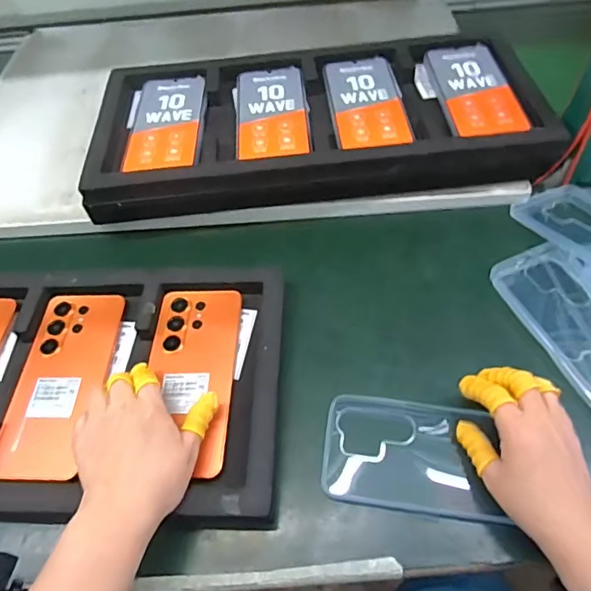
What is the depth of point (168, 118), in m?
0.565
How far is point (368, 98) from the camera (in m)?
0.566
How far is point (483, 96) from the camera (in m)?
0.568
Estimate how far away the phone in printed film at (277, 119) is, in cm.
57.0
